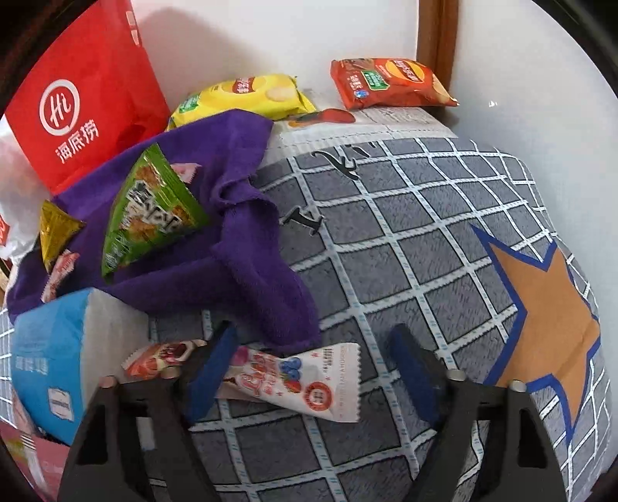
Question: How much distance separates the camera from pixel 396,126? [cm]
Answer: 24.4cm

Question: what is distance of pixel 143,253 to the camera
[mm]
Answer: 124mm

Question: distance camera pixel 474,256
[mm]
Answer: 137mm

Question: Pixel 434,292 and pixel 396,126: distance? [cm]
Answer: 22.0cm

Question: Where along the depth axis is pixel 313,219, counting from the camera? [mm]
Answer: 156mm

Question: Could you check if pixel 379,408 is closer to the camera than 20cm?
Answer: yep

